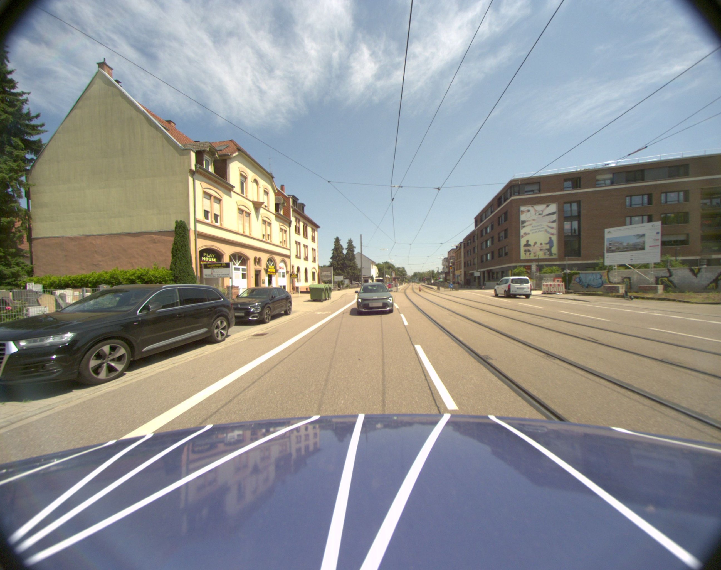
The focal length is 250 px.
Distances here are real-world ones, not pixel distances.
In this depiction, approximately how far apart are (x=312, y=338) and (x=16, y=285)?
78.4 feet

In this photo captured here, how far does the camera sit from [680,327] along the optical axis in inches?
313

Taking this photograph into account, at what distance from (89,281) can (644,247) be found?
128ft

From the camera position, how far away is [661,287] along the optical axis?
18840 millimetres

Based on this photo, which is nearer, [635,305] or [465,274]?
[635,305]

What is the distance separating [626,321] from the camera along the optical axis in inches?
360

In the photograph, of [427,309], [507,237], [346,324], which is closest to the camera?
[346,324]

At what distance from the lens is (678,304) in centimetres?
1368

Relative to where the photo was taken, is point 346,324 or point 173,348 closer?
point 173,348

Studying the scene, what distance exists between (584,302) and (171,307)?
2177 cm

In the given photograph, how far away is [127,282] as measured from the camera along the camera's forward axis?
1547cm

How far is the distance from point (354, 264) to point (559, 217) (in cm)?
5189

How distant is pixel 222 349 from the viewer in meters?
7.17

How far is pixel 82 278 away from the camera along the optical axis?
16141 millimetres

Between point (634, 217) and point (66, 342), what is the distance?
196ft

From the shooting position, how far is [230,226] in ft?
67.0

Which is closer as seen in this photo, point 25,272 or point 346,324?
point 346,324

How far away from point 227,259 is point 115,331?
55.9 ft

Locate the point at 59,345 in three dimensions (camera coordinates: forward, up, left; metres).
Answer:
(3.88, -0.89, 4.63)

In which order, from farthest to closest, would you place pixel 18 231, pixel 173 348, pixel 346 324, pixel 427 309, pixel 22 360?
1. pixel 18 231
2. pixel 427 309
3. pixel 346 324
4. pixel 173 348
5. pixel 22 360

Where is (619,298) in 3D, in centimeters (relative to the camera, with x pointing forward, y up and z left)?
(1725, -75, -1751)

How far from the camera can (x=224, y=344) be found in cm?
772

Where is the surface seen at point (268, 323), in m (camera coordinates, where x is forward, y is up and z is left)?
(10.96, -1.53, 4.06)
